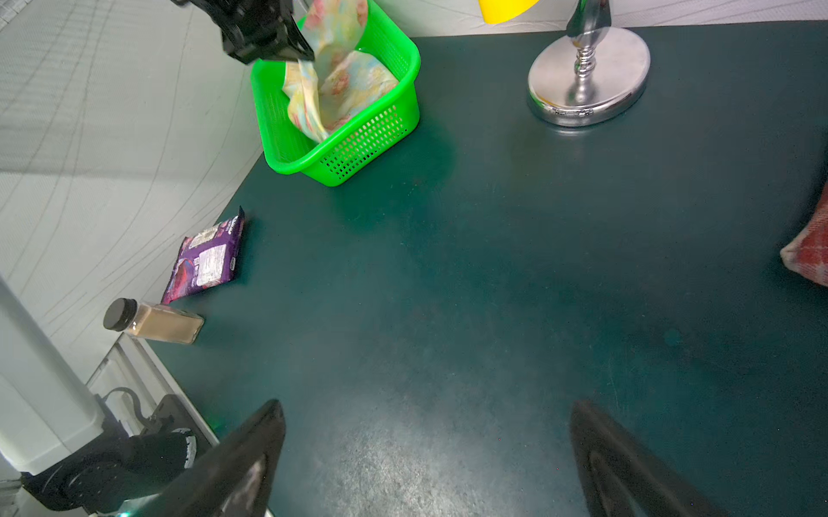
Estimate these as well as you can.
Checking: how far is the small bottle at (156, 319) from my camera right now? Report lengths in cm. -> Its depth is about 43.3 centimeters.
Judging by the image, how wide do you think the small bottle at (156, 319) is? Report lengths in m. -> 0.051 meters wide.
